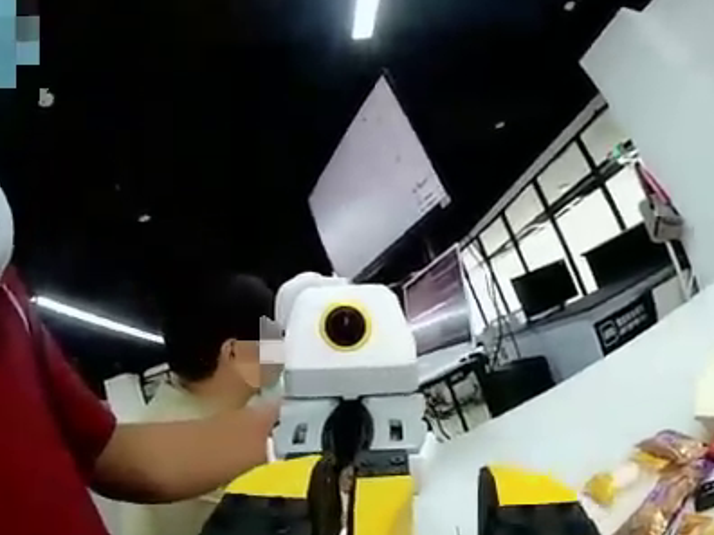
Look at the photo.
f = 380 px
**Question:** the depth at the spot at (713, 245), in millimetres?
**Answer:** approx. 1664 millimetres

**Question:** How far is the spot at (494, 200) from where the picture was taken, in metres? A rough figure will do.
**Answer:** approx. 4.83 metres

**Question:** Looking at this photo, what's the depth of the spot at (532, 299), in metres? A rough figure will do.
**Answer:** approx. 2.73 metres

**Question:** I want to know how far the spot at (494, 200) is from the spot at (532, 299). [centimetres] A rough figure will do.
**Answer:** approx. 244 centimetres

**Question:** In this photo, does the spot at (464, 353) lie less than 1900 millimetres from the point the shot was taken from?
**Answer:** yes

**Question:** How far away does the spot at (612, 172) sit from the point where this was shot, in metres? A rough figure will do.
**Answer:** approx. 2.99 metres

